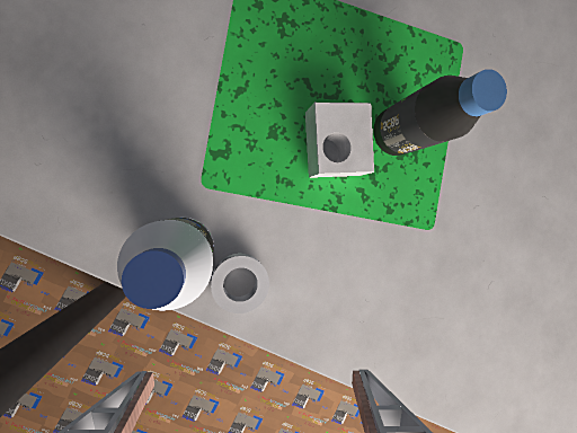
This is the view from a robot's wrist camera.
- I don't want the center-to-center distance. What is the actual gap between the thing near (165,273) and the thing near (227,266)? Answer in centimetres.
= 0.7
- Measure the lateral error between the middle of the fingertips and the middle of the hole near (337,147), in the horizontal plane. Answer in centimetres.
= 15.1
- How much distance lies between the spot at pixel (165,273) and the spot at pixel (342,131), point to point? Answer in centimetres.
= 21.0
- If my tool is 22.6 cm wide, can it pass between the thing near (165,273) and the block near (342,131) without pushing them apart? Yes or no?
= No.
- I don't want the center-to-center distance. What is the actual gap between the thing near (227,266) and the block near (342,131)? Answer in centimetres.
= 9.9
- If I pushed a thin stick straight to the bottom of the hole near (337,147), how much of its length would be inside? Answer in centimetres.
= 3.1
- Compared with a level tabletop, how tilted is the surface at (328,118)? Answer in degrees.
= 0
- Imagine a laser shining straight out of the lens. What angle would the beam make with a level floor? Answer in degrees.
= 77
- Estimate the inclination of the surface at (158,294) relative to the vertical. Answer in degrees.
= 90
